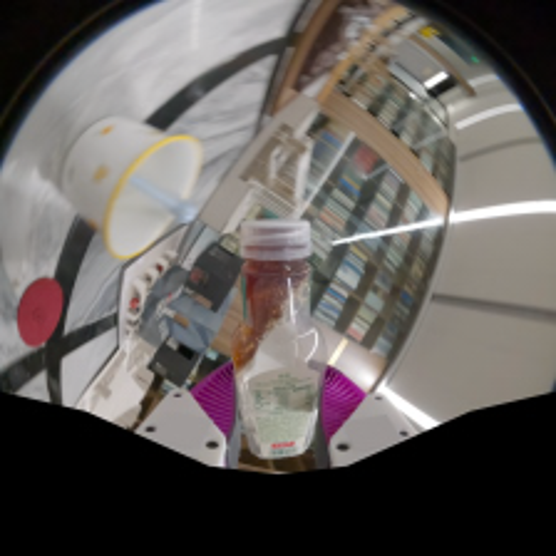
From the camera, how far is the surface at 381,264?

239.4 cm, roughly.

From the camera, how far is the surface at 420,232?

254.4 cm, roughly.

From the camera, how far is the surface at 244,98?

28.9 cm, roughly.

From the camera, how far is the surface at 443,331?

212.8 cm, roughly.

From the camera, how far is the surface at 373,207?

233.5 cm, roughly.

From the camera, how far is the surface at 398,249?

245.1 cm, roughly.

